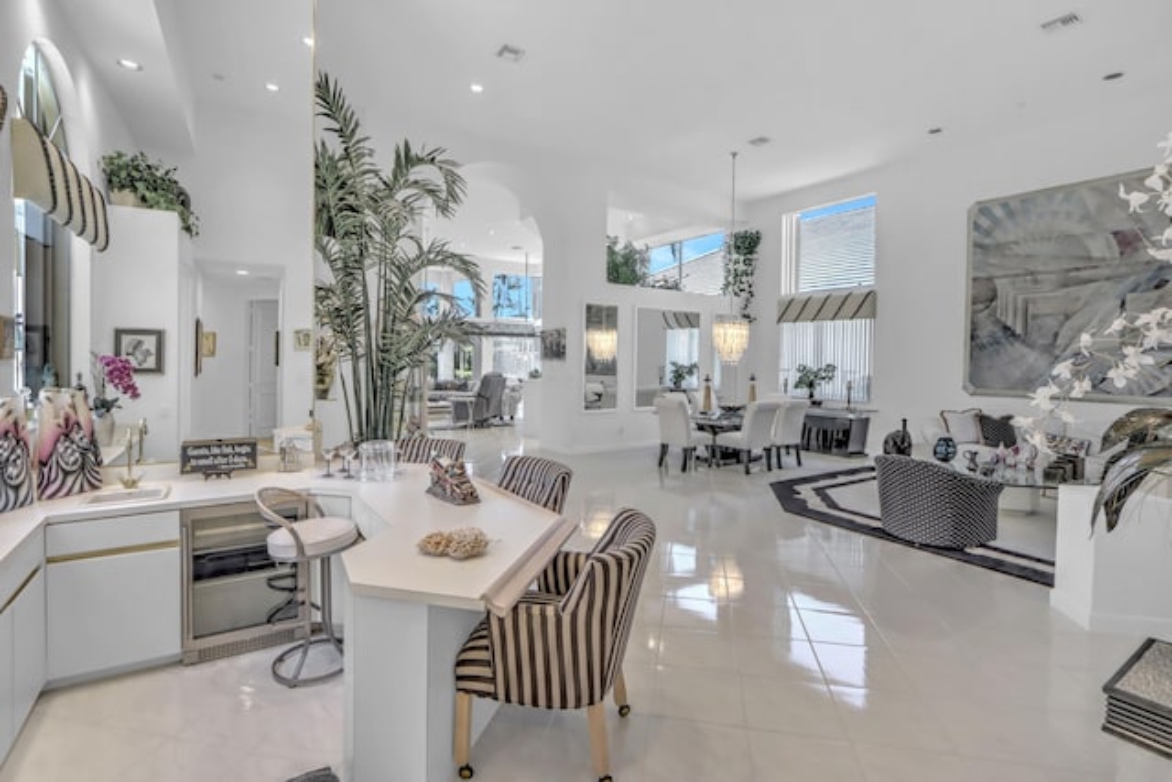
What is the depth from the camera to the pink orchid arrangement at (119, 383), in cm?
295.5
